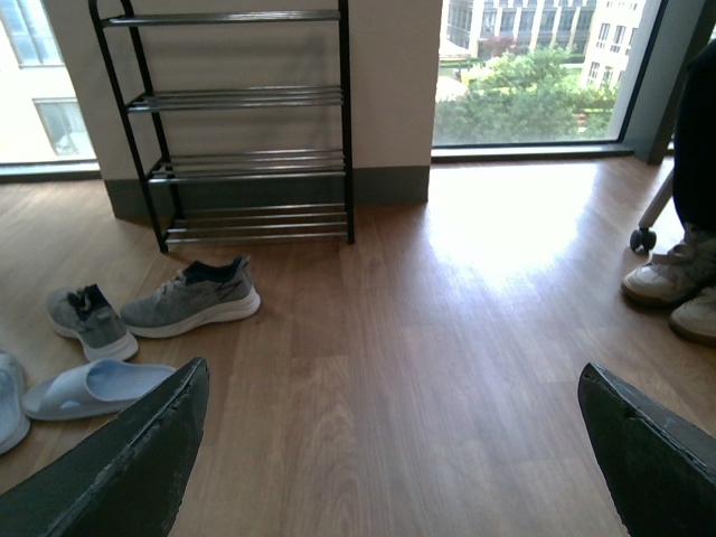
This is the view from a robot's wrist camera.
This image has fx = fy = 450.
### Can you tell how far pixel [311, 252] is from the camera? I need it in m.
1.136

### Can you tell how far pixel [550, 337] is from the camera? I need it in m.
0.863

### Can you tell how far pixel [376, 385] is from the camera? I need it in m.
0.760

